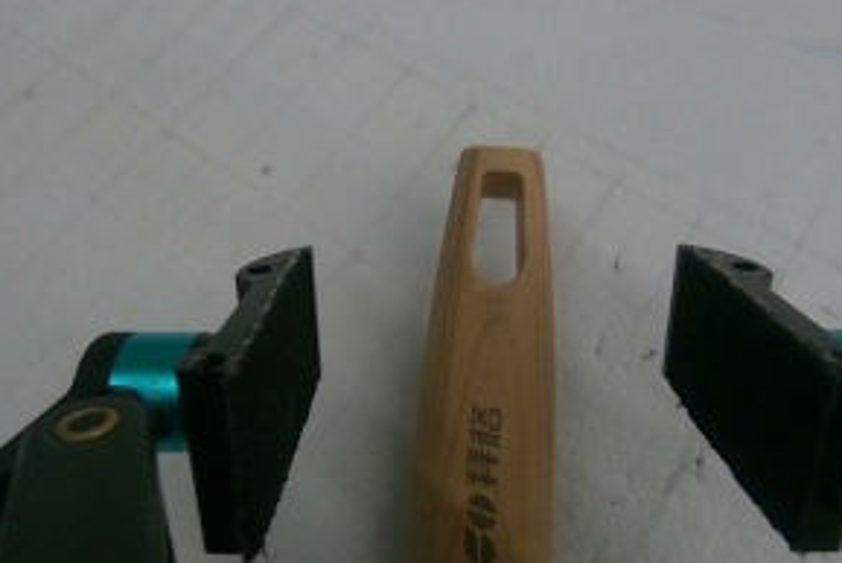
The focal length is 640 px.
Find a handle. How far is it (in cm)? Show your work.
Position in the image: (482, 401)
Endpoints: (424, 380), (555, 386)
Apparent size = √((555 − 424)² + (386 − 380)²) = 131 px
Physical size ≈ 2.2 cm
Distance from the camera = focal length × physical size / apparent size = 640 × 2.2 / 131 = 10.7 cm
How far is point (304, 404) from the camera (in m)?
0.091
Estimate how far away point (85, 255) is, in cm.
14.2
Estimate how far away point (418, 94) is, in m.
0.157
